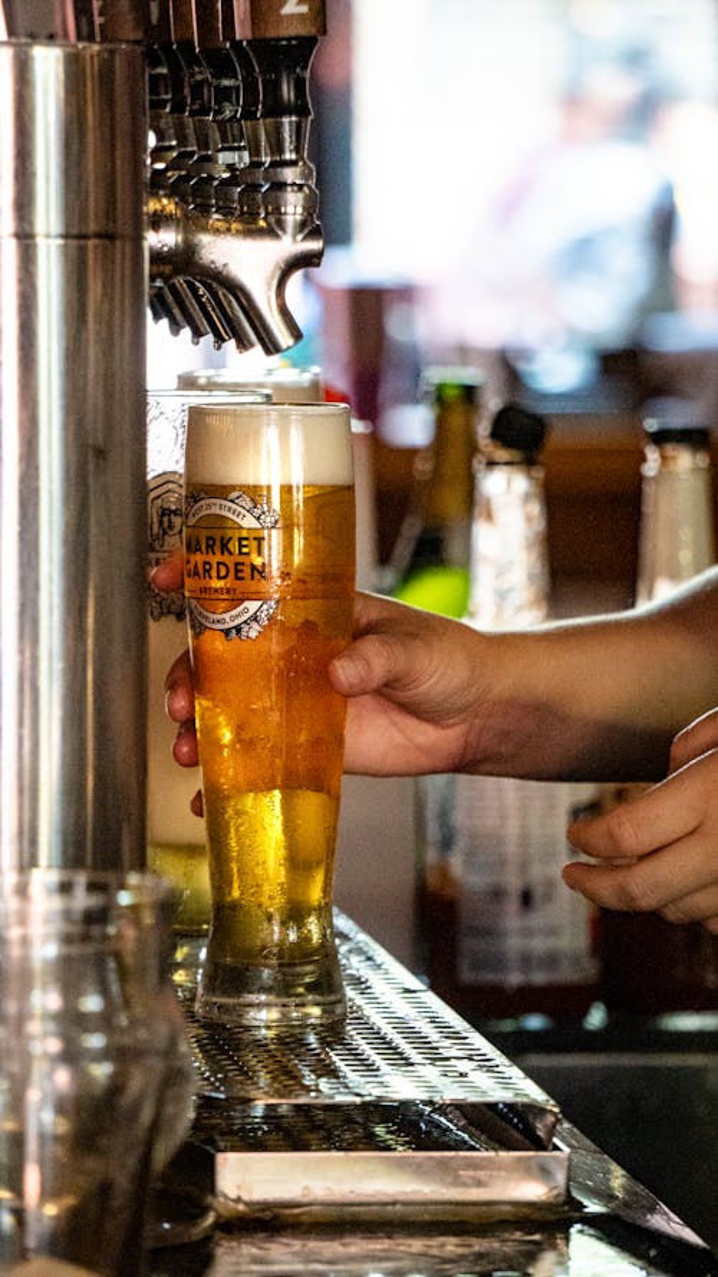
Length of the straight line joining the perforated metal grate located at (364, 1047) and the blurred bottle located at (504, 819)? Answer: 0.59 m
Length of the straight line joining the beer tap nozzle located at (236, 263) and the metal drip tray located at (372, 1109)? Answer: 0.30 m
Can you estimate how long the blurred bottle located at (504, 819) is? Answer: 0.32 m
How far does the tall beer glass located at (267, 697) lie from the point of view of this shot? Answer: 1.13 m
How wide does the metal drip tray measure? Answer: 0.11 m
So how long's the tall beer glass located at (267, 697)? Answer: 0.22 m
Is the beer tap nozzle located at (236, 263) more than 0.018 m in width? True or false? Answer: true
Please tell me the depth of the blurred bottle located at (504, 819) as seen from the camera. Answer: 1.66 m
